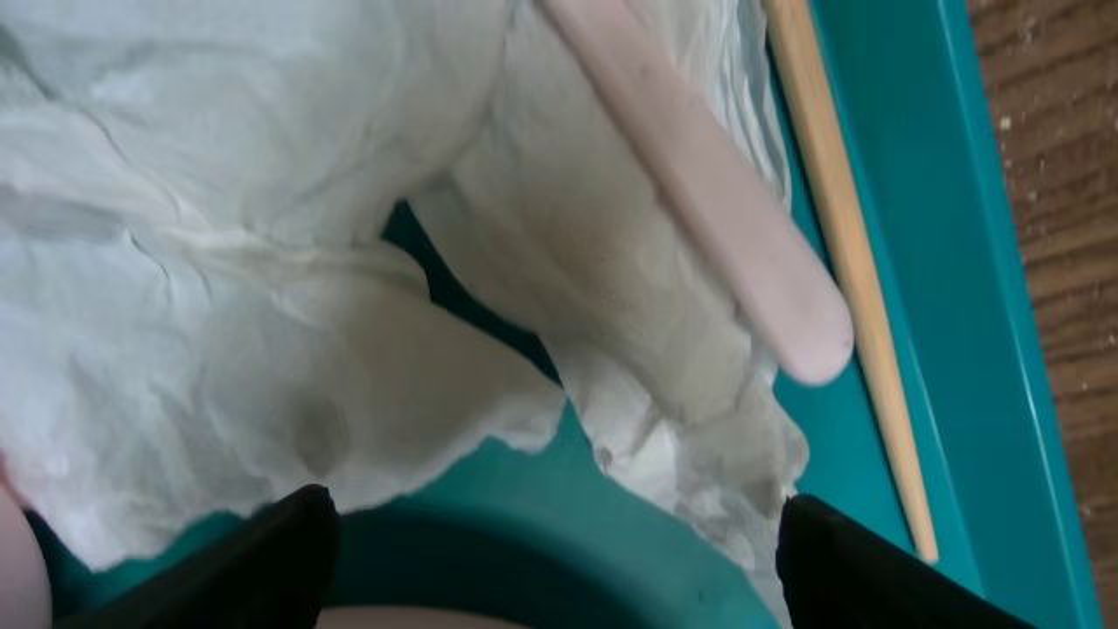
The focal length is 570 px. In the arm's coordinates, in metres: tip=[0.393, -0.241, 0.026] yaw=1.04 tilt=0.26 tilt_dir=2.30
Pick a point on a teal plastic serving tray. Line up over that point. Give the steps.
Teal plastic serving tray: pixel (526, 516)
Going straight down, the gripper lands at: (547, 448)
Error right in the image ≈ -0.005 m
Error up in the image ≈ -0.018 m
Image right, in the arm's axes = (cos(yaw), sin(yaw)) = (cos(1.04), sin(1.04)) = (0.506, 0.862)
Image up, in the arm's axes = (-sin(yaw), cos(yaw)) = (-0.862, 0.506)
Move = error right * image right + error up * image up = -0.005 * (0.506, 0.862) + (-0.018) * (-0.862, 0.506) = (0.013, -0.013) m
Goal = tip + move = (0.393, -0.241) + (0.013, -0.013) = (0.406, -0.254) m
Distance to move = sqrt(0.013^2 + (-0.013)^2) = 0.018 m
Lined up to begin with (within 0.02 m)? 0.018 < 0.02, so yes
